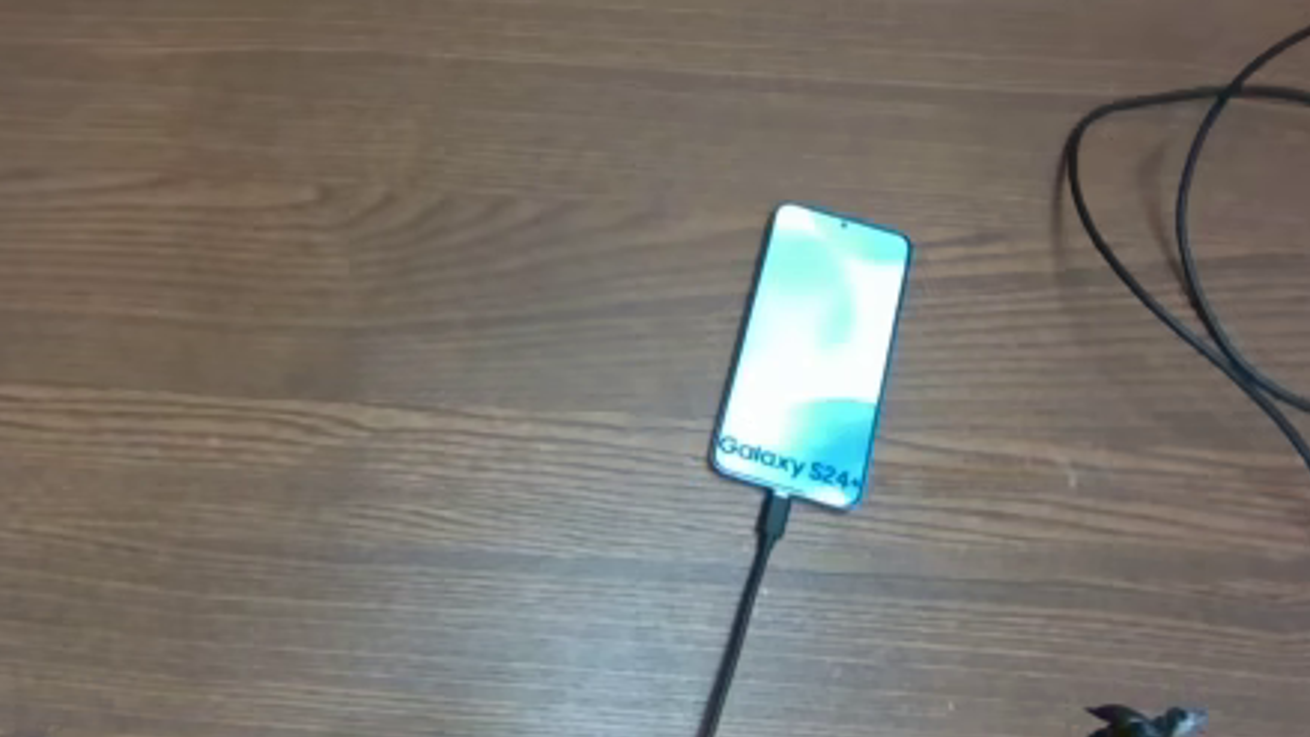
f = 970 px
**Question:** is the phone over 4 centimeters wide
Answer yes or no.
**Answer:** yes

**Question:** Camera-to-phone range in centimeters?
**Answer:** 47.6 centimeters

